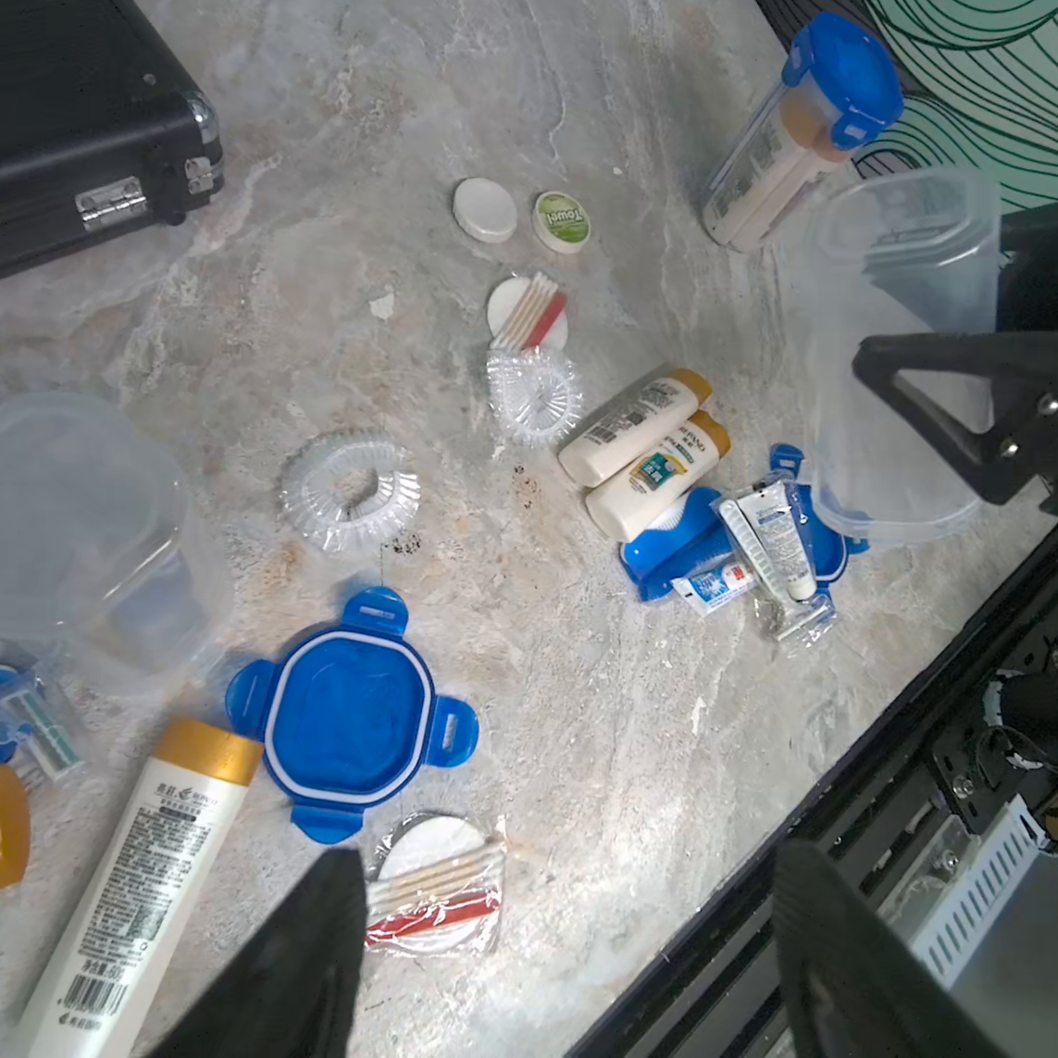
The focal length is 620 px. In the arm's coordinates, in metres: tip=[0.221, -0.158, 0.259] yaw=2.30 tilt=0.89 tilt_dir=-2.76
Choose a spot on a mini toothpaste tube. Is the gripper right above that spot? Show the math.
Mini toothpaste tube: pixel (715, 585)
Going straight down, the gripper lands at: (373, 792)
Error right in the picture ≈ 0.218 m
Error up in the picture ≈ 0.120 m
Picture right, in the arm's axes = (cos(yaw), sin(yaw)) = (cos(2.30), sin(2.30)) = (-0.666, 0.746)
Picture up, in the arm's axes = (-sin(yaw), cos(yaw)) = (-0.746, -0.666)
Move = error right * picture right + error up * picture up = 0.218 * (-0.666, 0.746) + 0.120 * (-0.746, -0.666) = (-0.235, 0.083) m
New position = tip + move = (0.221, -0.158) + (-0.235, 0.083) = (-0.014, -0.075) m
Distance to move = sqrt((-0.235)^2 + 0.083^2) = 0.249 m
Lined up (within 0.02 m)? 0.249 >= 0.02, so no
